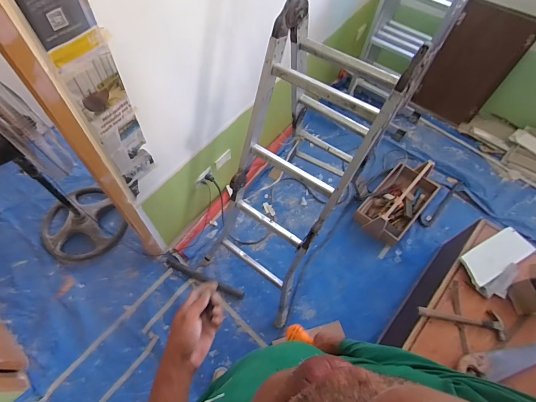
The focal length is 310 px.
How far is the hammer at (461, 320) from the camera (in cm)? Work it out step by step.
Edges: (417, 307), (506, 335)
True span across the line of sight ≈ 35.7 cm
Span in pixels = sqrt((506 - 417)^2 + (335 - 307)^2) = 93 px
Distance = focal length * true span / span in pixels = 310 * 35.7 / 93 = 119.0 cm
